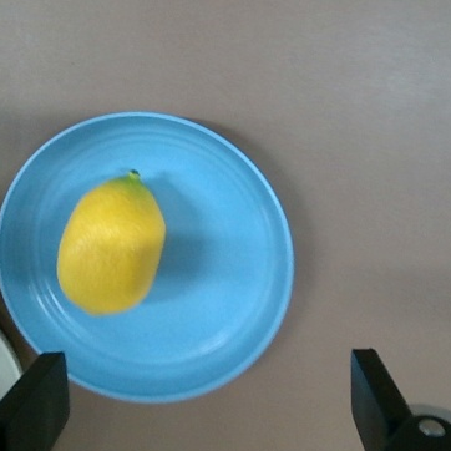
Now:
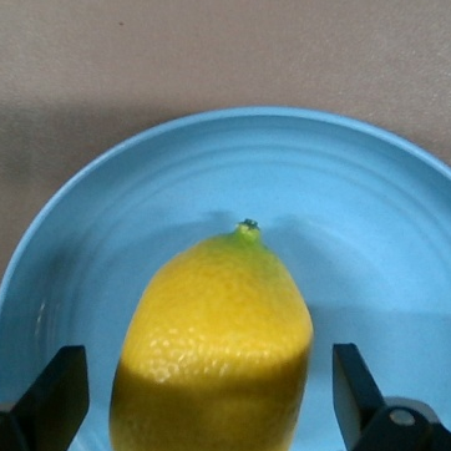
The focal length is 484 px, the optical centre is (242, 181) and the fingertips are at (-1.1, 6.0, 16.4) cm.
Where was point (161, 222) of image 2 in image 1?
[93, 173]
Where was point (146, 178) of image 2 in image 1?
[84, 148]
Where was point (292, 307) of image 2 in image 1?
[149, 210]
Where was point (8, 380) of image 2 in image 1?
[6, 260]
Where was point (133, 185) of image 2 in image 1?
[77, 151]
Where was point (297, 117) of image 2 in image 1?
[162, 118]
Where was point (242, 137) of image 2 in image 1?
[135, 127]
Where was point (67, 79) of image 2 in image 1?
[42, 92]
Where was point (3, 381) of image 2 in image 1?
[3, 261]
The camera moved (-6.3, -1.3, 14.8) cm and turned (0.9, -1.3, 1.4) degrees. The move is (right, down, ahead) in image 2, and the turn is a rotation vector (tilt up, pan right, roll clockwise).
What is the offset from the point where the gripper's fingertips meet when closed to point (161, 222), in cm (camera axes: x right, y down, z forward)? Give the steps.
Match in image 1: (93, 173)
Lens distortion: small
Without the rotation = (93, 173) rotated by (-0.9, 1.3, -1.4) degrees = (105, 184)
Parallax in x = 105 - 161 = -56 px
Pixels from centre = 105 - 242 = -137 px
Depth = (focal length * move right - pixels from centre * move ahead) / parallax = (484 * (-6.3) - (-137) * 14.8) / (-56) = (-3049.2 - (-2027.6)) / (-56) = -1021.6 / (-56) = 18.2 cm
Right of the camera = (x - centre x) * depth / focal length = (161 - 242) * 18.2 / 484 = -3.0 cm
Down from the camera = (y - centre y) * depth / focal length = (222 - 181) * 18.2 / 484 = 1.5 cm
From the fingertips = (right, down, depth) - fingertips = (-3.0, 1.5, 18.2) - (-1.1, 6.0, 16.4) = (-1.9, -4.5, 1.8) cm
Between the fingers? no
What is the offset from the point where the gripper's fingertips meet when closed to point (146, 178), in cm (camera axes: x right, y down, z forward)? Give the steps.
Match in image 1: (84, 148)
Lens distortion: small
Without the rotation = (84, 148) rotated by (-0.9, 1.3, -1.4) degrees = (96, 160)
Parallax in x = 96 - 146 = -50 px
Pixels from centre = 96 - 242 = -146 px
Depth = (focal length * move right - pixels from centre * move ahead) / parallax = (484 * (-6.3) - (-146) * 14.8) / (-50) = (-3049.2 - (-2160.8)) / (-50) = -888.4 / (-50) = 17.8 cm
Right of the camera = (x - centre x) * depth / focal length = (146 - 242) * 17.8 / 484 = -3.5 cm
Down from the camera = (y - centre y) * depth / focal length = (178 - 181) * 17.8 / 484 = -0.1 cm
From the fingertips = (right, down, depth) - fingertips = (-3.5, -0.1, 17.8) - (-1.1, 6.0, 16.4) = (-2.4, -6.1, 1.4) cm
Between the fingers? no
